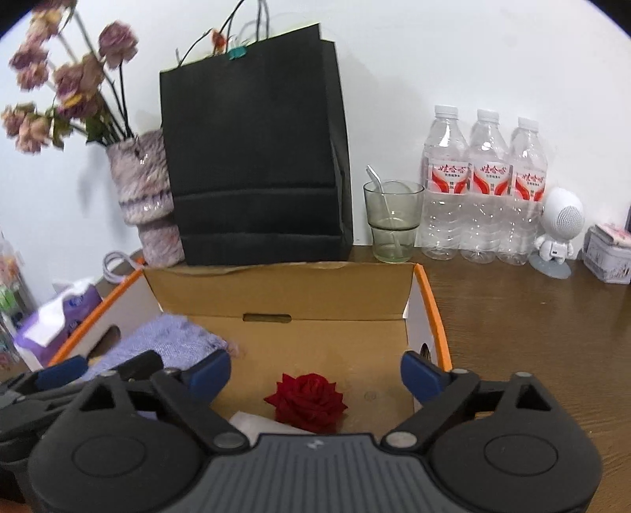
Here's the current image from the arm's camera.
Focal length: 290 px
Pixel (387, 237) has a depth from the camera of 40.5 cm.
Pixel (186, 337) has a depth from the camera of 25.6 cm.
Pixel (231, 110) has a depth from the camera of 31.7 cm.
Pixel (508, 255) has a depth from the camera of 39.9 cm.
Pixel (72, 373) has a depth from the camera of 17.6 cm.
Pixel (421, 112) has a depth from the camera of 35.4 cm.
